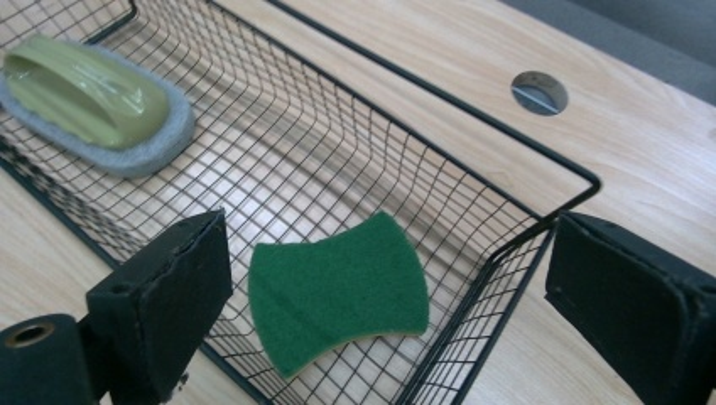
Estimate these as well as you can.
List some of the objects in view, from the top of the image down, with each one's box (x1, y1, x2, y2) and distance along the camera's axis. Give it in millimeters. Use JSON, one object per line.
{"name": "black wire basket", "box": [0, 0, 598, 403], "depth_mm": 279}
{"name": "green handled scrub brush", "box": [0, 34, 194, 177], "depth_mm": 241}
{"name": "green sponge", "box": [248, 213, 429, 378], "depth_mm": 212}

